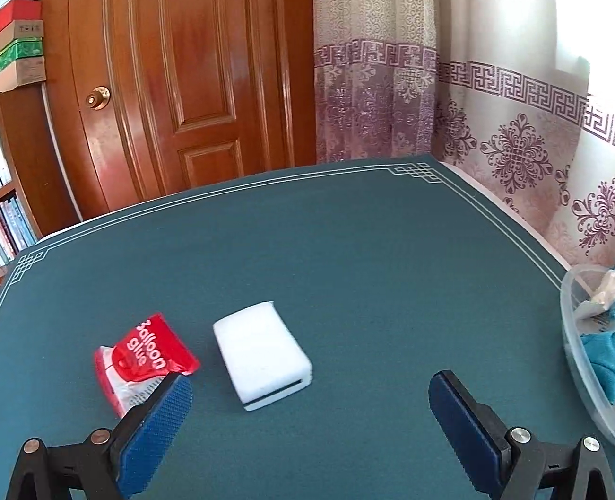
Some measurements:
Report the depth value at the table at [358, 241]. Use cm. 29.2cm
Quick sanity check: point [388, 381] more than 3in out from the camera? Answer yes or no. yes
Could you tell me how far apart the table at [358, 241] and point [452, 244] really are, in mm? 104mm
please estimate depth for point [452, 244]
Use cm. 28.5cm
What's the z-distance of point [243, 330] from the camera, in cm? 17.6cm
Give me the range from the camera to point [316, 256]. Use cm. 27.5cm
